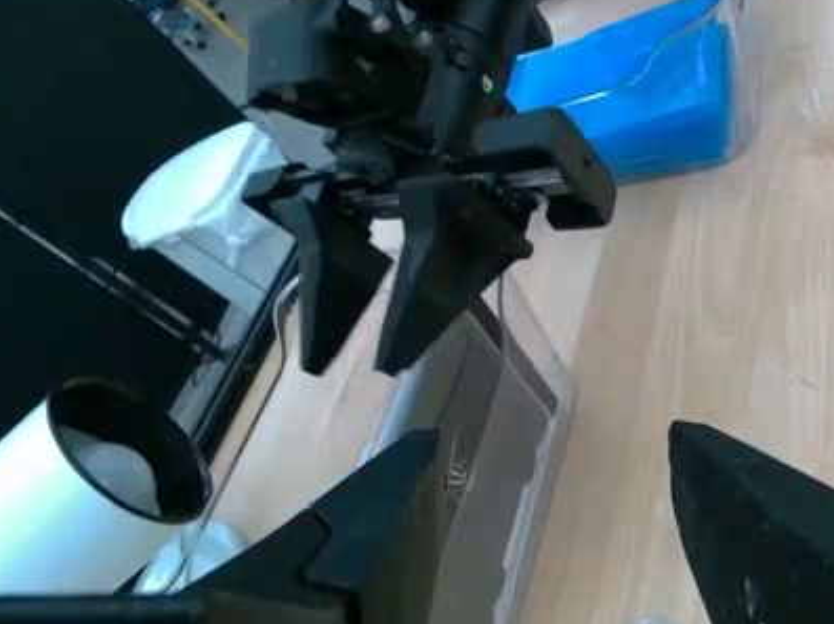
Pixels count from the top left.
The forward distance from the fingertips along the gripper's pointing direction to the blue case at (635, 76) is 40.6 centimetres.
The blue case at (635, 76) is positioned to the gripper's right.
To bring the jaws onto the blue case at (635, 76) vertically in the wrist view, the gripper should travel 5.6 centimetres up.
